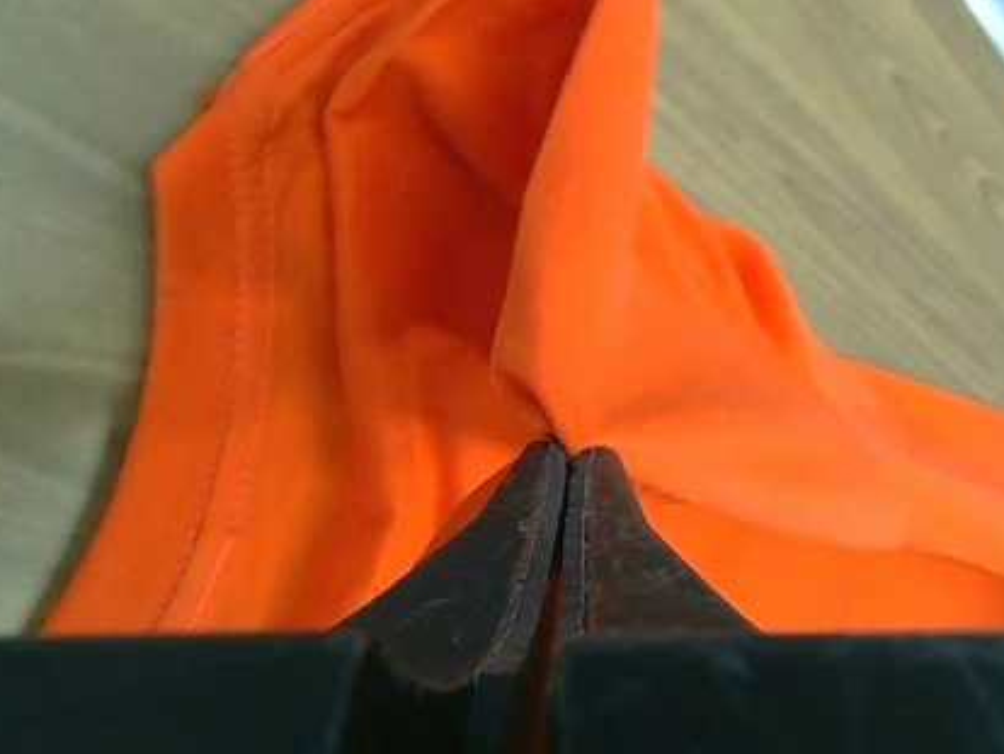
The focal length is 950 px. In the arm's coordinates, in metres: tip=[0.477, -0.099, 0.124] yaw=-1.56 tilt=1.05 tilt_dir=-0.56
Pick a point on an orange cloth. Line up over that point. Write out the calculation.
Orange cloth: pixel (428, 263)
Where the gripper would land: (282, 407)
Offset right in the picture ≈ 0.037 m
Offset up in the picture ≈ 0.036 m
Picture right, in the arm's axes = (cos(yaw), sin(yaw)) = (cos(-1.56), sin(-1.56)) = (0.011, -1.000)
Picture up, in the arm's axes = (-sin(yaw), cos(yaw)) = (1.000, 0.011)
Move = offset right · picture right + offset up · picture up = 0.037 · (0.011, -1.000) + 0.036 · (1.000, 0.011) = (0.036, -0.037) m
Goal = tip + move = (0.477, -0.099) + (0.036, -0.037) = (0.513, -0.136) m
Length of the move = √(0.036² + (-0.037)²) = 0.052 m
Lined up to begin with (within 0.02 m)? 0.052 ≥ 0.02, so no
